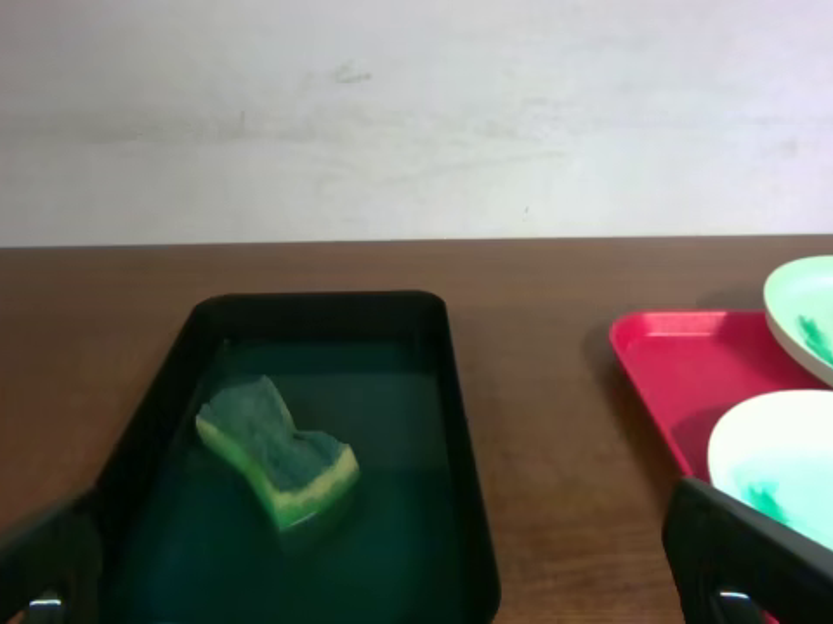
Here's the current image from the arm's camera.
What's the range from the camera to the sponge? 303 mm
